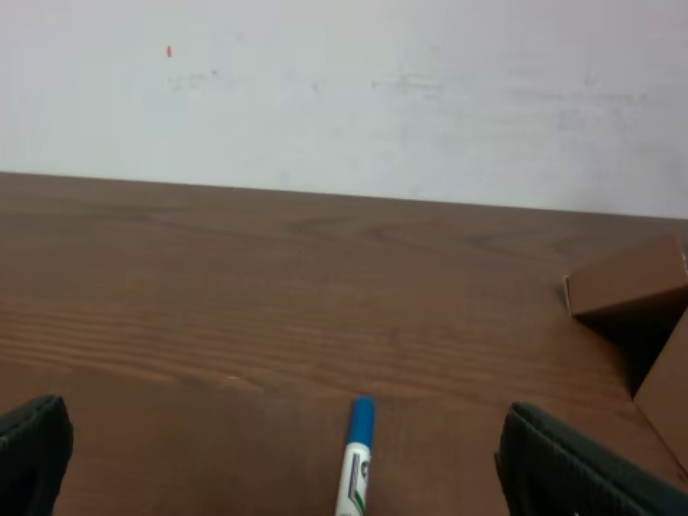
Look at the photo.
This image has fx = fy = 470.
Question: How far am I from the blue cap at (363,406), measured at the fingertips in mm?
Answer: 226 mm

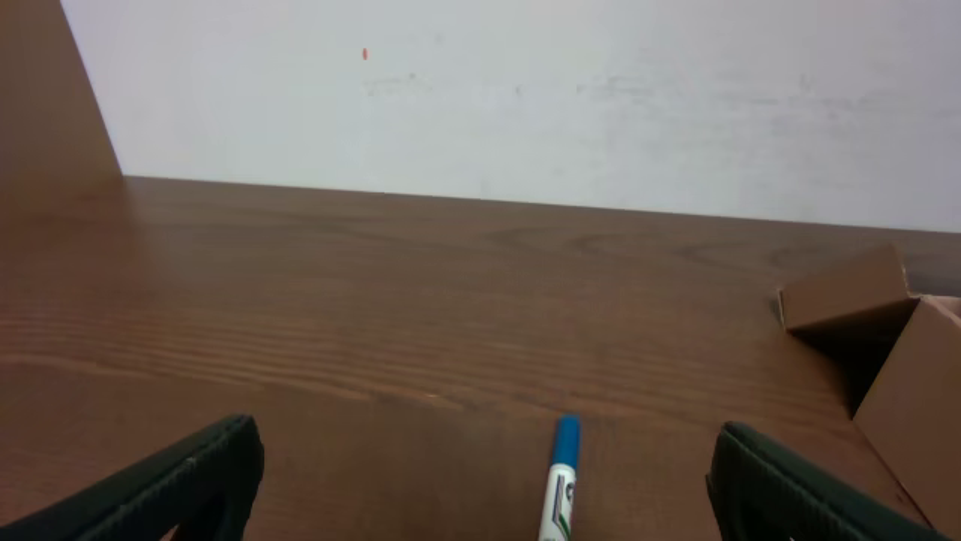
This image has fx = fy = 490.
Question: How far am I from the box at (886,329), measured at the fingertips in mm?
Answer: 359 mm

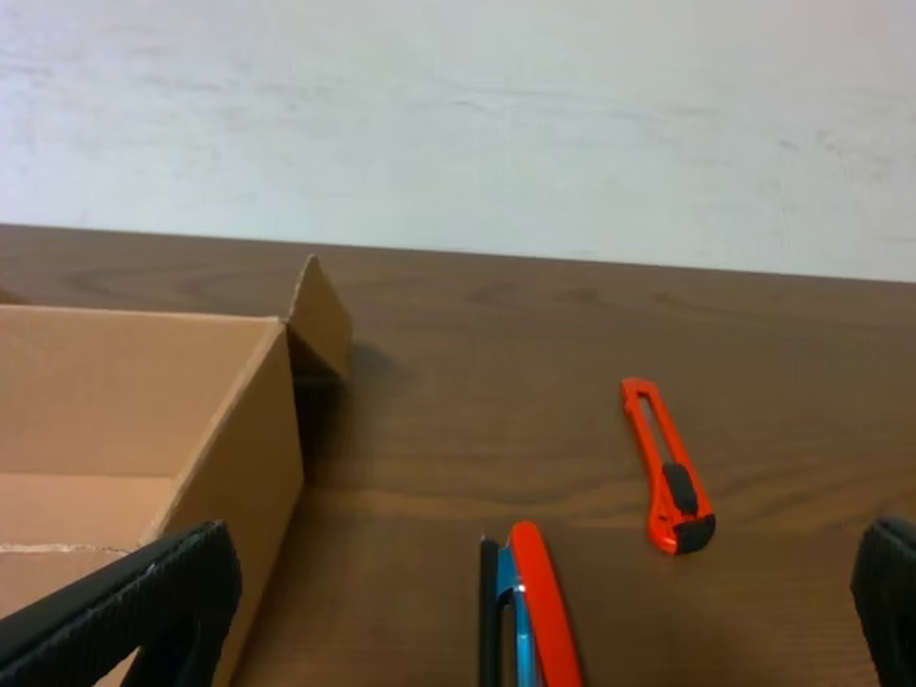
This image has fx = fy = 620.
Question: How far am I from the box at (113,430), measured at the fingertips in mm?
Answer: 300 mm

